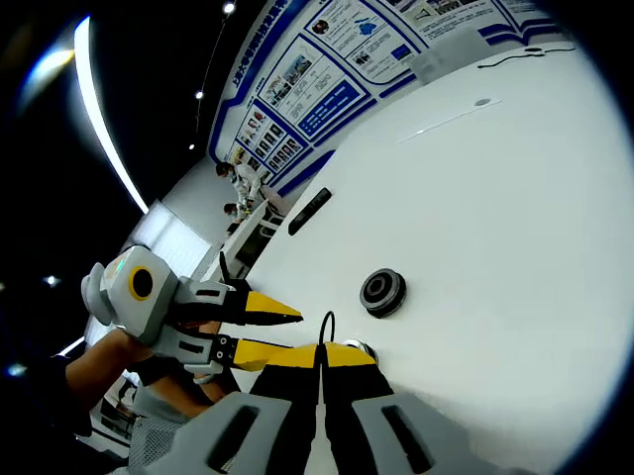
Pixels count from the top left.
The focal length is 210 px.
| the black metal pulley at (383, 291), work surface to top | 0.9 inches |
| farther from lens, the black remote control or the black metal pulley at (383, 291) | the black remote control |
